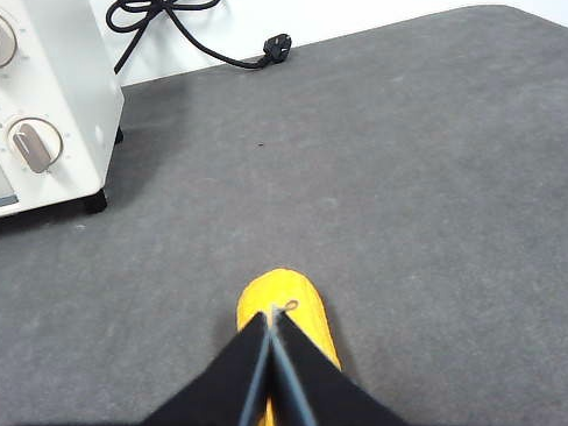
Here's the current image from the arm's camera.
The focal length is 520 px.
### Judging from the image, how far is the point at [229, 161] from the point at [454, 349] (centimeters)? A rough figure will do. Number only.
28

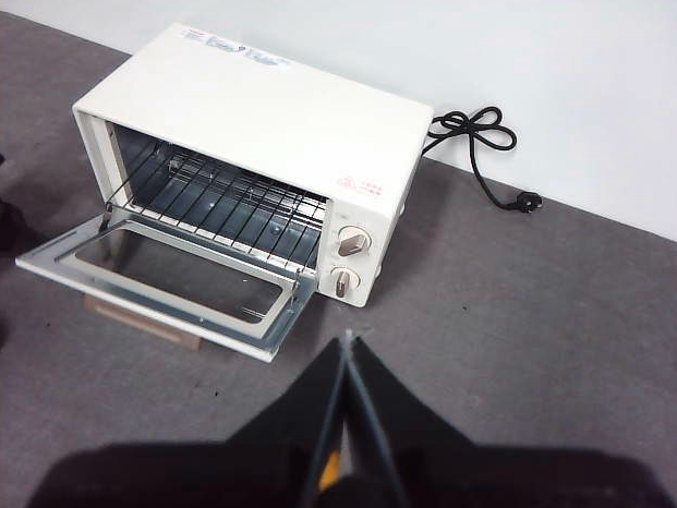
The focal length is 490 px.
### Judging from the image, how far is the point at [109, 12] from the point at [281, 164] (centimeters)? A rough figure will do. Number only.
61

